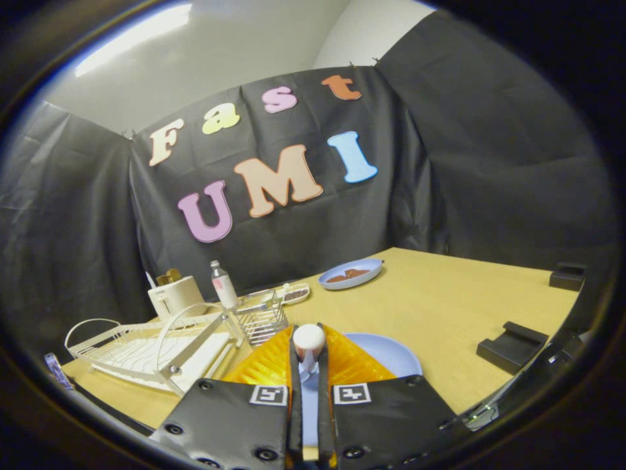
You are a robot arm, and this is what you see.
The spot at <179, 104> and the spot at <242, 110>: distance (meters)?
Answer: 0.525 m
The spot at <231, 320> and the spot at <485, 183>: distance (meters)?
Answer: 1.008 m
The spot at <227, 186> and the spot at <355, 282>: distance (meters)?
Answer: 0.806 m
